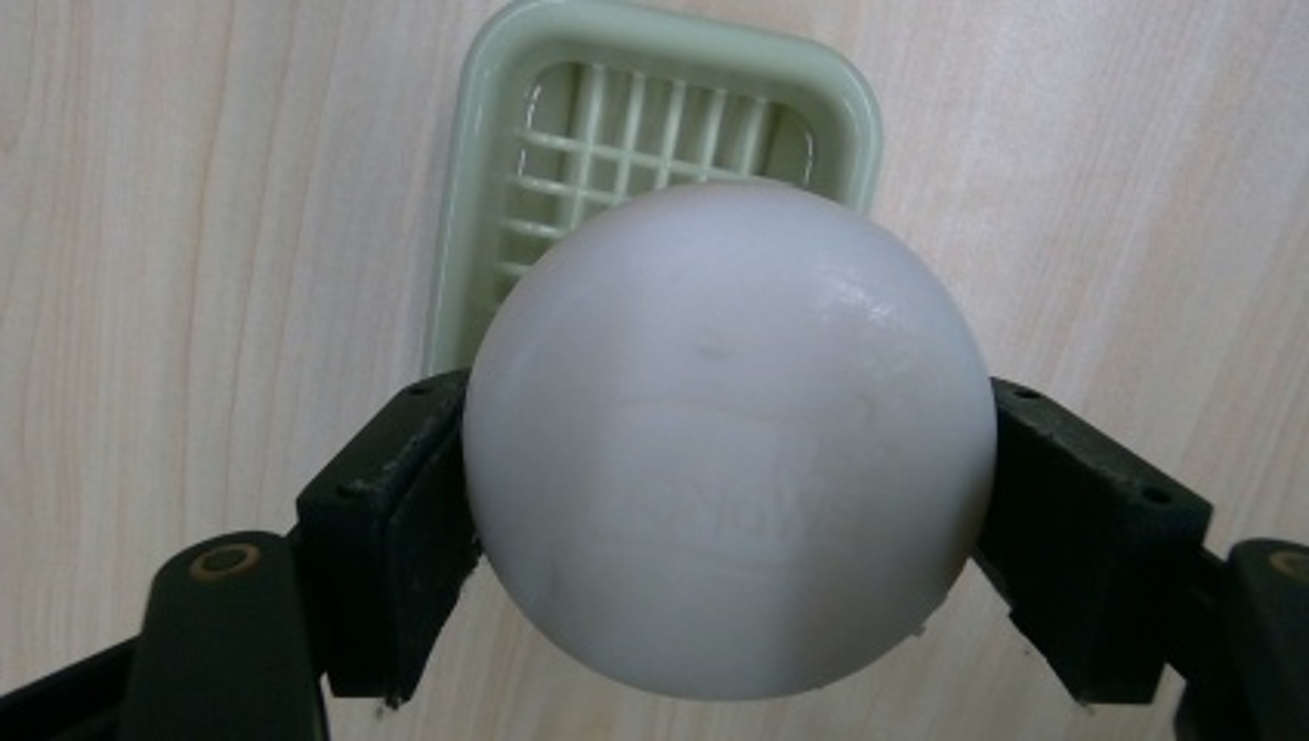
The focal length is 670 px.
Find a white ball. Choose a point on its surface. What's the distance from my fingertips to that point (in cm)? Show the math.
Where the fingertips would meet: at (715, 409), depth ≈ 11.2 cm
White ball: at (730, 418), depth ≈ 7.1 cm
Ahead = object depth - fingertip depth = 7.1 - 11.2 = -4.1 cm
Right of the fingertips ≈ -0.2 cm
Down from the fingertips ≈ -0.1 cm
Distance = √(ahead² + right² + down²) = √((-4.1)² + (-0.2)² + (-0.1)²) = 4.1 cm
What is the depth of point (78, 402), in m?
0.183
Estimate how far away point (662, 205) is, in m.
0.075
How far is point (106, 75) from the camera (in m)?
0.164
